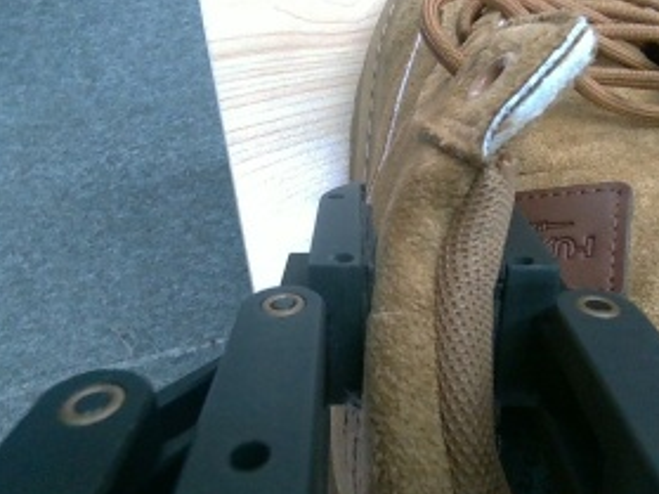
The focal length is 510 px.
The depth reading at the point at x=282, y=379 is 2.4 inches.
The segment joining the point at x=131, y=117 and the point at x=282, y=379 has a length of 36.3 inches.
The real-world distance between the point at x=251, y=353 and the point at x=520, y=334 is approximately 1.6 inches.
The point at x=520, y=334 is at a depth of 3.0 inches.
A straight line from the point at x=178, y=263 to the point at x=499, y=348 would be 31.7 inches long.
